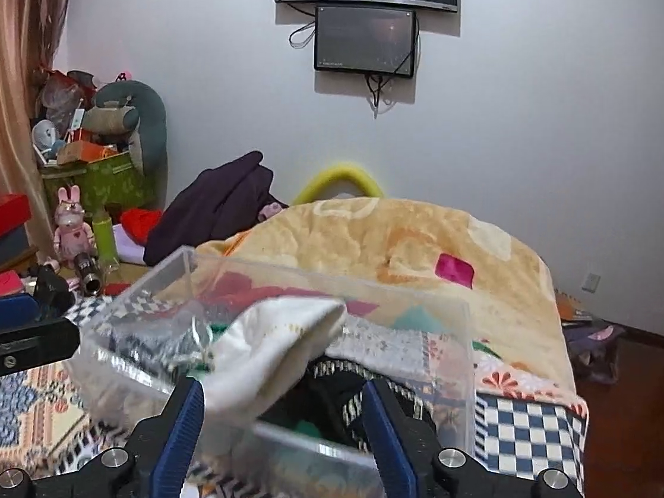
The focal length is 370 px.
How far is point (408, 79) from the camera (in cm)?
120.9
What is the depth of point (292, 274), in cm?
30.4
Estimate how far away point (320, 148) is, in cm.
148.8
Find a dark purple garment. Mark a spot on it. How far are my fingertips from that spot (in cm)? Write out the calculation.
Where the fingertips would meet: at (282, 400), depth ≈ 12.9 cm
Dark purple garment: at (223, 203), depth ≈ 90.1 cm
Ahead = object depth − fingertip depth = 90.1 − 12.9 = 77.2 cm
Right of the fingertips ≈ -14.4 cm
Down from the fingertips ≈ -27.7 cm
Total distance = √(ahead² + right² + down²) = √(77.2² + (-14.4)² + (-27.7)²) = 83.3 cm
